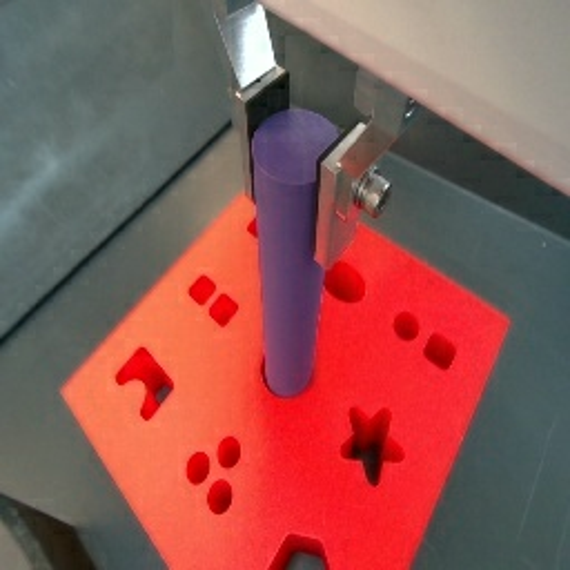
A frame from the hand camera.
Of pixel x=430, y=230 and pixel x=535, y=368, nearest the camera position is pixel x=535, y=368.
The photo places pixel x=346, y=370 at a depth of nine inches.
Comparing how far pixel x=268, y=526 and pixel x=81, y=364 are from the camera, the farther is pixel x=81, y=364.
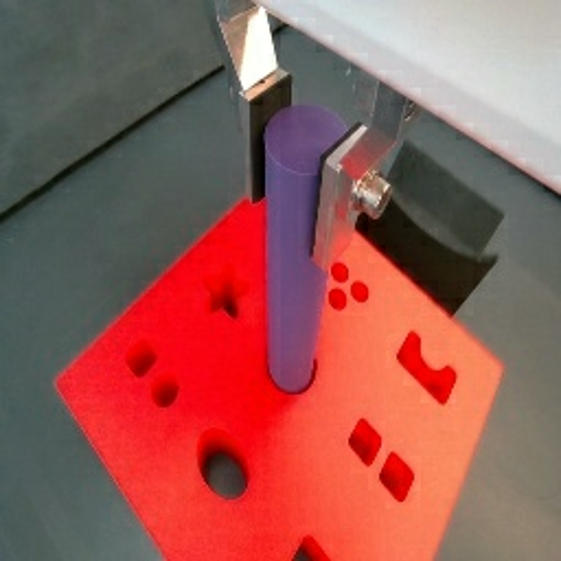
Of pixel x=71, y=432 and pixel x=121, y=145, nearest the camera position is pixel x=71, y=432.
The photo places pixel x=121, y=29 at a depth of fifteen inches.
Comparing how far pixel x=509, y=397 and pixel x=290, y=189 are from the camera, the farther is pixel x=509, y=397.
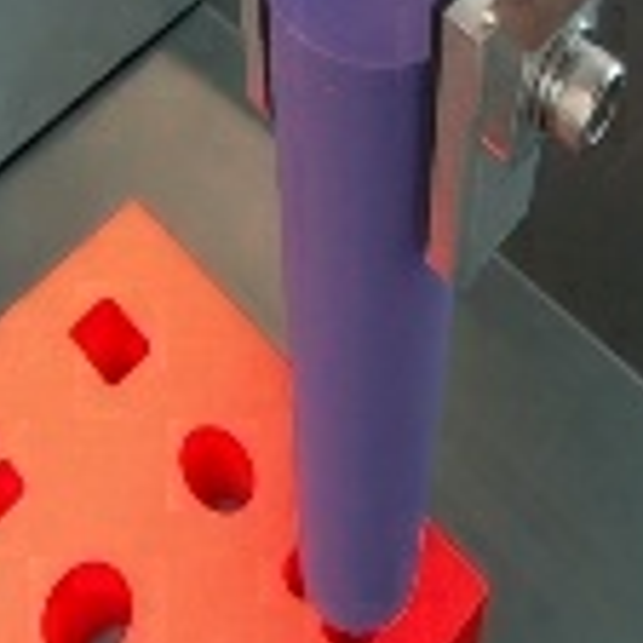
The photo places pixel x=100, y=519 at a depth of fourteen inches.
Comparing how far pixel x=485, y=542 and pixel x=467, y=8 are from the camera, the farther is pixel x=485, y=542.
